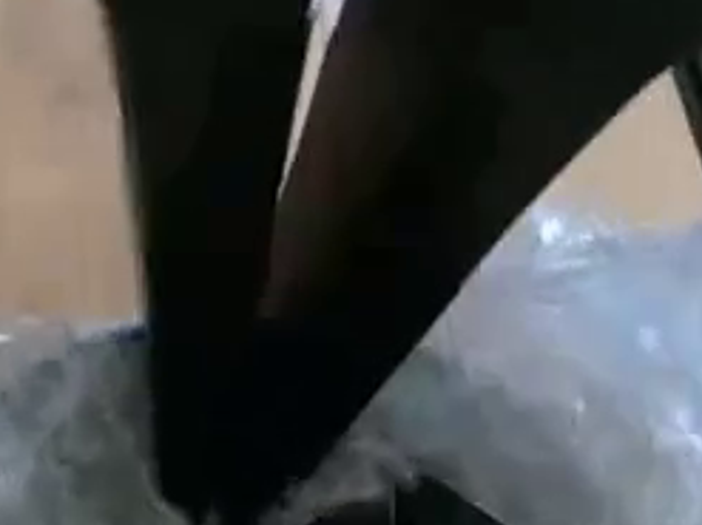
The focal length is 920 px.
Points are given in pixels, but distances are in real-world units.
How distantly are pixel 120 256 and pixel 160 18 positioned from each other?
5.95 inches

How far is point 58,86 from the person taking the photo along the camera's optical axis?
0.832 ft

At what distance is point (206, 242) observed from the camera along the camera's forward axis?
99mm

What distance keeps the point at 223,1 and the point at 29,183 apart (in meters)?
0.166

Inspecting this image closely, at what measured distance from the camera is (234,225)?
98mm

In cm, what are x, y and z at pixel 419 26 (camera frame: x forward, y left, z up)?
(9.4, -0.6, 2.3)

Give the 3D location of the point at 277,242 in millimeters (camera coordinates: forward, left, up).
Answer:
(106, 9, 2)

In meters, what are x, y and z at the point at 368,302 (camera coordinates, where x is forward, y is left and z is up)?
(0.106, -0.002, -0.005)

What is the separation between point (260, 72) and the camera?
0.088m

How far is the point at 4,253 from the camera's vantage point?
21.9cm

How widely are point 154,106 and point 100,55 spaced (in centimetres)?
18.9

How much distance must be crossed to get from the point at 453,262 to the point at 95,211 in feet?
0.496

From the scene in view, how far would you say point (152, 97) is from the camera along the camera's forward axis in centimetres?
8.8

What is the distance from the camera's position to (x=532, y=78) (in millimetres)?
91

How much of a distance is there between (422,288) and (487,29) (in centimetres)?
3.0

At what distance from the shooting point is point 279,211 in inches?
4.21

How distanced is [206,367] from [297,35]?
0.042 meters

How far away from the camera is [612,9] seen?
0.286 ft
